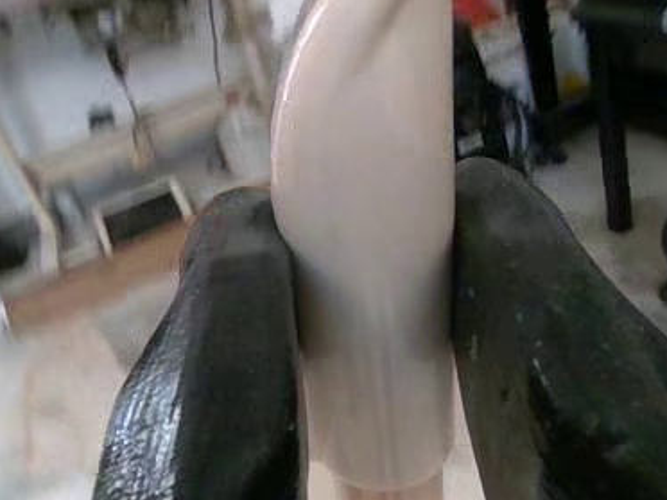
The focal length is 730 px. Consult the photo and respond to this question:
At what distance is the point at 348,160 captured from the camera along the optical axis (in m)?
0.075

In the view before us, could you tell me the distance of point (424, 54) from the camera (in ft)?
0.238

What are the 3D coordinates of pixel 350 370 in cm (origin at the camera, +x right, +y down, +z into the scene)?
(0.2, 1.5, 9.2)

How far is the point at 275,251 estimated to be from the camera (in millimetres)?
79

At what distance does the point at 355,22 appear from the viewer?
0.218ft

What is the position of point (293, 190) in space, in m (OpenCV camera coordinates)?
(-0.004, -0.007, 0.078)

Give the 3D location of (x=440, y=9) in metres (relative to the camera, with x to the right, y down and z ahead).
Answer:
(0.010, -0.024, 0.071)

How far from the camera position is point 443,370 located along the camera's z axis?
0.310 feet

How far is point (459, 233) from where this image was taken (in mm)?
83

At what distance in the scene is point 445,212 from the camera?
3.20 inches

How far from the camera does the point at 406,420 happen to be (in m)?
0.097

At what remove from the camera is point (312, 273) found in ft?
0.275
